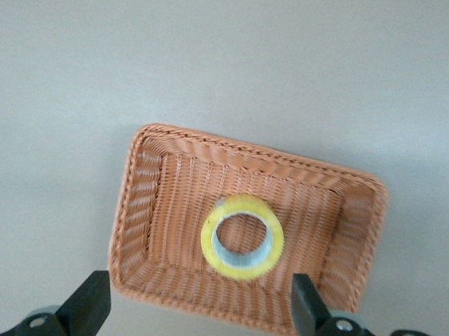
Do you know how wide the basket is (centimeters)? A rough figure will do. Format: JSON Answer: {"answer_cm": 24}
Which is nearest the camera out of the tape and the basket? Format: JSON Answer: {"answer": "basket"}
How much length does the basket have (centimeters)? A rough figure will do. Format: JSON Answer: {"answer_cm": 34}
